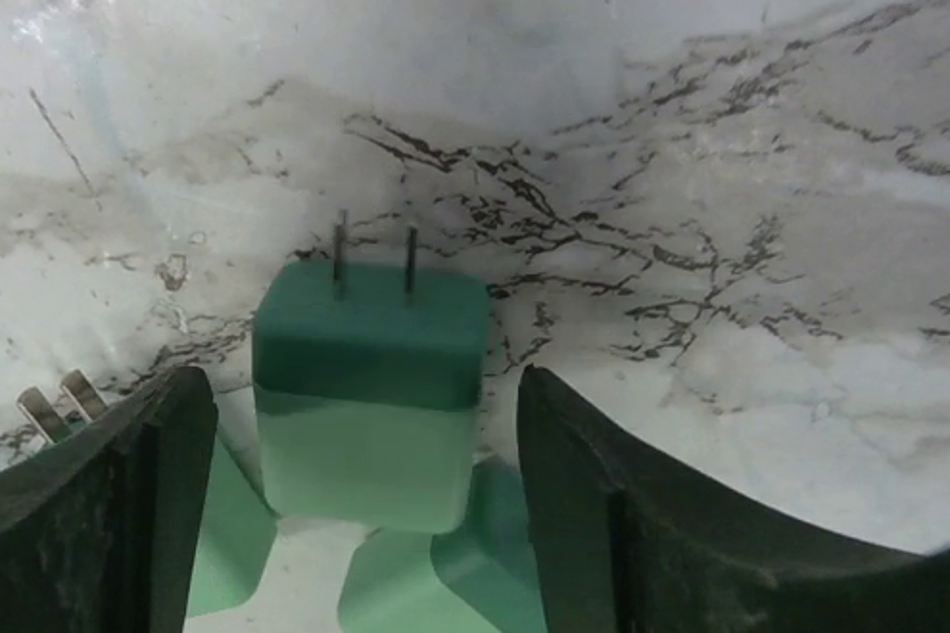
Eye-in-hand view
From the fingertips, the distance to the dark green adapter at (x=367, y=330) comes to 1.3 cm.
